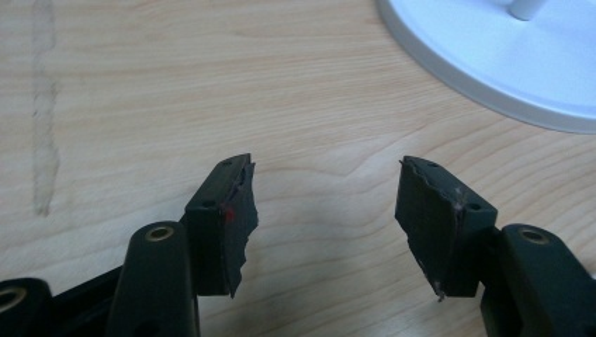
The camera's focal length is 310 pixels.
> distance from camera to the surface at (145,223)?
11.7 cm.
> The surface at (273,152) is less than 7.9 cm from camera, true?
No.
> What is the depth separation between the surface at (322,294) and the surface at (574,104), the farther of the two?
6.6 cm.
